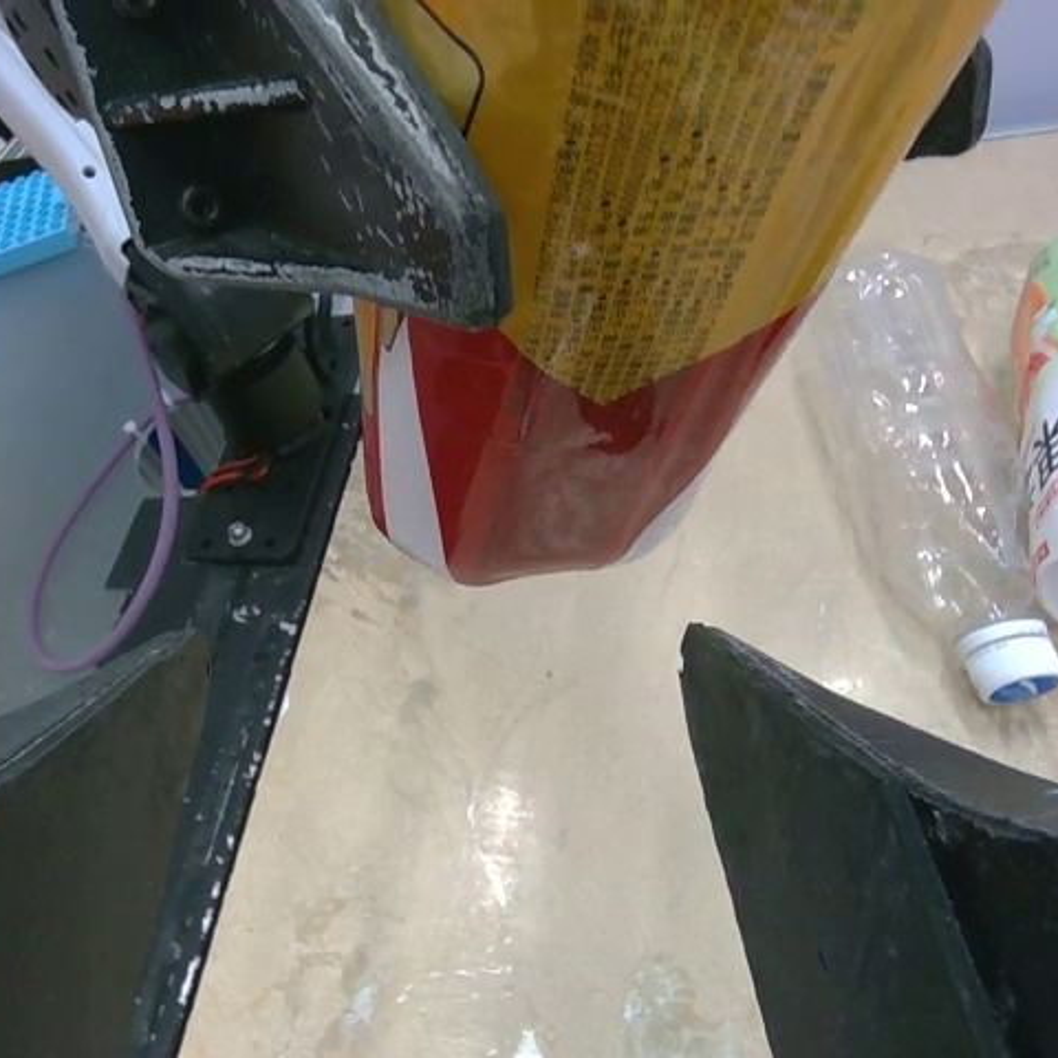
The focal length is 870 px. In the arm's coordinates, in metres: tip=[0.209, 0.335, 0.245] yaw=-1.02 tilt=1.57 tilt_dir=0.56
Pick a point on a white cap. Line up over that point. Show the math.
White cap: at (1010, 655)
Going straight down, the gripper lands at: (592, 971)
Error right in the image ≈ 0.168 m
Error up in the image ≈ 0.090 m
Image right, in the arm's axes = (cos(yaw), sin(yaw)) = (cos(-1.02), sin(-1.02)) = (0.523, -0.852)
Image up, in the arm's axes = (-sin(yaw), cos(yaw)) = (0.852, 0.523)
Move = error right × image right + error up × image up = 0.168 × (0.523, -0.852) + 0.090 × (0.852, 0.523) = (0.165, -0.096) m
Goal = tip + move = (0.209, 0.335) + (0.165, -0.096) = (0.374, 0.239) m
Distance to move = √(0.165² + (-0.096)²) = 0.191 m
Lined up before moving (within 0.02 m)? 0.191 ≥ 0.02, so no
